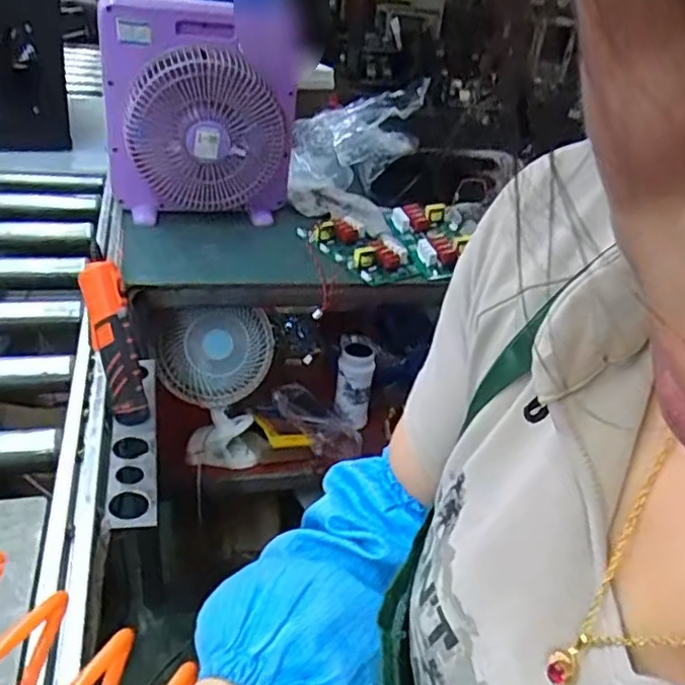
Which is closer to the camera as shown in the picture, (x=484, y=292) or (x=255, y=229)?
(x=484, y=292)

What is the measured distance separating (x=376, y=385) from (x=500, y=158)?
0.555m

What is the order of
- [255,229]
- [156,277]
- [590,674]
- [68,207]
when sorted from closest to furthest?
[590,674], [156,277], [255,229], [68,207]

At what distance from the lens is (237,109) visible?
105.5 centimetres

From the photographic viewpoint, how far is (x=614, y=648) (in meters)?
0.201

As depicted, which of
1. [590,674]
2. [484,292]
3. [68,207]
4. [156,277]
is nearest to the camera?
[590,674]

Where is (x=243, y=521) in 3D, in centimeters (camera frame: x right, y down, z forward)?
(-19.1, 34.6, 124.8)

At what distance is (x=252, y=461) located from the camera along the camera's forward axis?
1.216 meters

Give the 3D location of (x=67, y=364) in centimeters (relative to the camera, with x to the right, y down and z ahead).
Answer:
(-35.7, 2.8, 83.8)

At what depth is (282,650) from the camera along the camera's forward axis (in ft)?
0.986

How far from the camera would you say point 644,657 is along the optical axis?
0.635 ft

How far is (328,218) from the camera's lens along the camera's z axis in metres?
1.193

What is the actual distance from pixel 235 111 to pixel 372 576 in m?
0.886

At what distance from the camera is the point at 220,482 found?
1.201 metres

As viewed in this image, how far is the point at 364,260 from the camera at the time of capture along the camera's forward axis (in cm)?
106.2

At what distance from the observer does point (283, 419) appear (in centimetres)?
125.7

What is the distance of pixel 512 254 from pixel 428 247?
83.4cm

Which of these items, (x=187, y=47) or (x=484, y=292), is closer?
(x=484, y=292)

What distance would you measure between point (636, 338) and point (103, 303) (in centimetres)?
65.0

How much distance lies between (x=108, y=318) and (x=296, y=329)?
2.563 feet

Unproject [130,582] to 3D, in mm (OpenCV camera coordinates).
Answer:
(-438, 495, 1333)

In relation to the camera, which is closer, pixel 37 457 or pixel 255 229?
pixel 37 457

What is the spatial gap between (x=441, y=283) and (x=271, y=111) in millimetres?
410
